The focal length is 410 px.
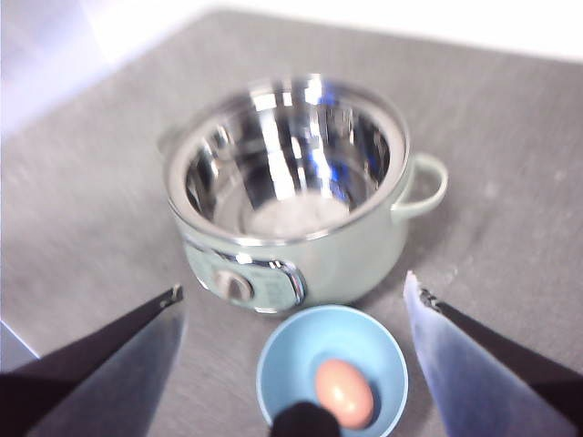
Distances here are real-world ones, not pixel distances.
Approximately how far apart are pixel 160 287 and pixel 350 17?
0.646 meters

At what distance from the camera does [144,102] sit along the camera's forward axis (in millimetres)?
748

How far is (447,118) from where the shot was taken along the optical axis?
1.974ft

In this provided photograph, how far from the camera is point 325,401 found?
13.30 inches

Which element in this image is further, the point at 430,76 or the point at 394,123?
the point at 430,76

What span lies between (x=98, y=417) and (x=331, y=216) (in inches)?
16.07

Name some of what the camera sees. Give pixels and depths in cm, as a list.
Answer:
- bowl (291, 365): 36.9 cm
- brown egg (345, 392): 33.4 cm

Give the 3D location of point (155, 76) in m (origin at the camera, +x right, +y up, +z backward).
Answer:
(-0.281, 0.277, -0.808)

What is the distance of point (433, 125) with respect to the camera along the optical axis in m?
0.597

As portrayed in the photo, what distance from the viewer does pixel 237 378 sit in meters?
0.392

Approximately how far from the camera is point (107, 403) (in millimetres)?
85

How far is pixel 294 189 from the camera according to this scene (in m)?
0.505

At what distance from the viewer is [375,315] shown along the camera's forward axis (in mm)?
416

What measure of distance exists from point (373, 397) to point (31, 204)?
54.7 cm

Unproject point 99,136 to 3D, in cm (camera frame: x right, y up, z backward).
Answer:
(-33.7, 13.7, -69.8)

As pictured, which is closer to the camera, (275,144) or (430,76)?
(275,144)

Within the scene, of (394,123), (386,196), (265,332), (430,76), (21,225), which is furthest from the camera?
(430,76)

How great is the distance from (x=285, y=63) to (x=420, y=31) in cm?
25.5
